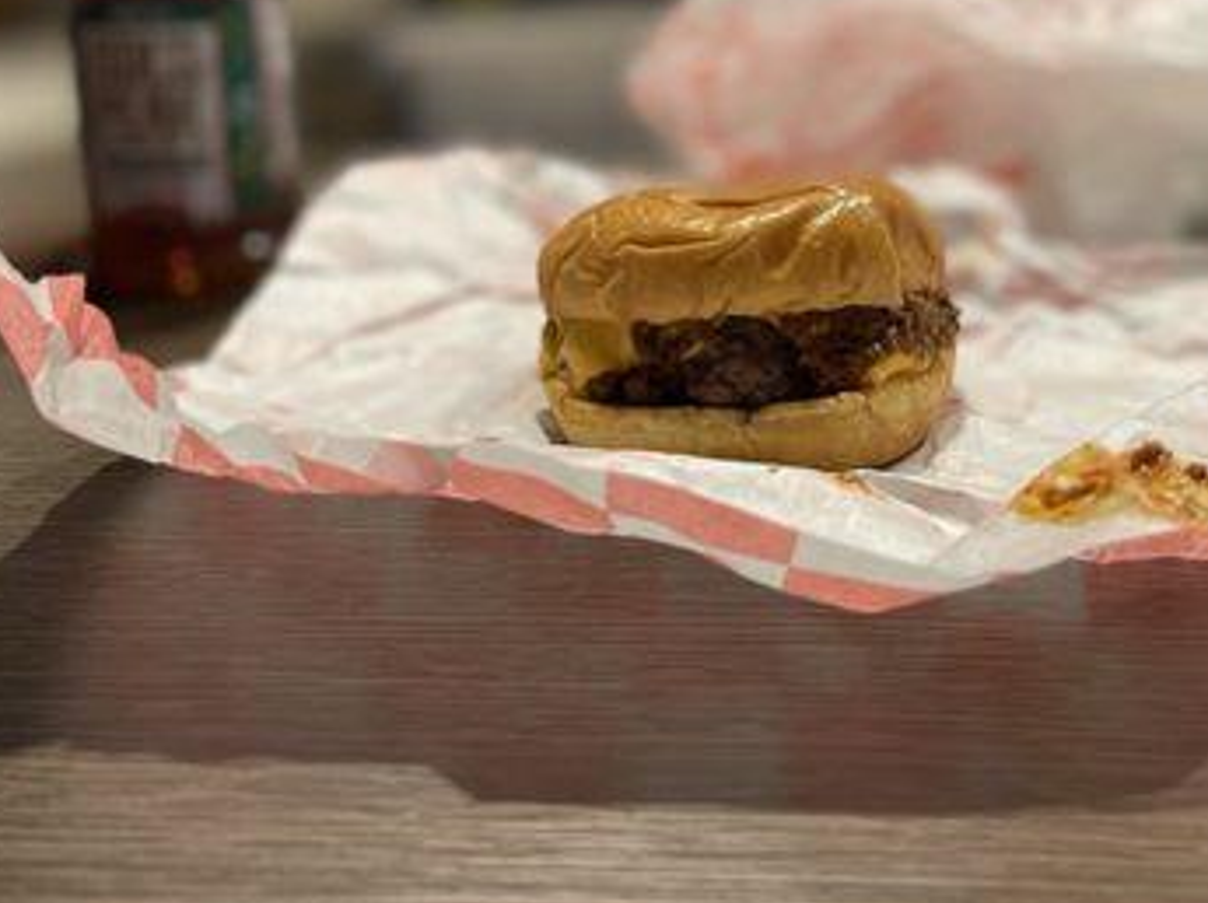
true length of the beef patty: 4 in
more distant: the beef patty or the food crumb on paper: the beef patty
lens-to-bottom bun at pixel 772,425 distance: 20 in
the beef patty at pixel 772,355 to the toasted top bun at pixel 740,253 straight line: 1 in
